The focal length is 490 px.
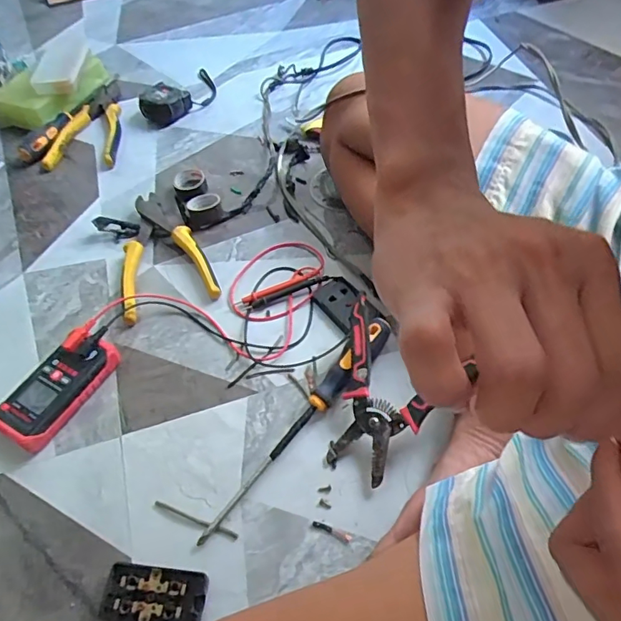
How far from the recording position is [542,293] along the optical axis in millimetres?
160

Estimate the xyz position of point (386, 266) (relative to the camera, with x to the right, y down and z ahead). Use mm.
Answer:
(31, -18, 200)

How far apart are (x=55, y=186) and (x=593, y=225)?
64.8 cm

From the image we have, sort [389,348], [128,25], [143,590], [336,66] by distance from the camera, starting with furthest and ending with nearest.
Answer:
[128,25] → [336,66] → [389,348] → [143,590]

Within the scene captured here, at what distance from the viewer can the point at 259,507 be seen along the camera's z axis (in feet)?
1.370

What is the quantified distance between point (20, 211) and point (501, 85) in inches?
28.20

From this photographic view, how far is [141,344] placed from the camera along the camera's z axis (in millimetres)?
524

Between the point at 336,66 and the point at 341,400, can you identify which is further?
the point at 336,66

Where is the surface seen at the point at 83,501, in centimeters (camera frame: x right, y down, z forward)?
(-19.9, 16.8, 42.8)

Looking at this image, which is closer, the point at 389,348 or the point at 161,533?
the point at 161,533

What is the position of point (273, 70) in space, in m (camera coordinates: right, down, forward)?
(-0.063, -0.399, 0.820)

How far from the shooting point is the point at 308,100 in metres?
0.782

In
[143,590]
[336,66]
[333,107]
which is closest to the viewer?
[143,590]

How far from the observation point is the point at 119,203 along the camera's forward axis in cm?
63.3

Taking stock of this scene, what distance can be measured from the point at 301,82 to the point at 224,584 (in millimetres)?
713

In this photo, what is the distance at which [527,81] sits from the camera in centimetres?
76.6

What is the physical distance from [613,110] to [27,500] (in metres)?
0.871

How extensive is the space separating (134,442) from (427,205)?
36.8 cm

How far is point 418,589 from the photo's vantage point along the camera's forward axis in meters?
0.277

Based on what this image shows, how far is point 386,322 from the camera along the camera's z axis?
1.607ft

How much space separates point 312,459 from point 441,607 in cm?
19.1

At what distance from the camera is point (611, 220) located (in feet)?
1.291

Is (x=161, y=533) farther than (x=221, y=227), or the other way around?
(x=221, y=227)
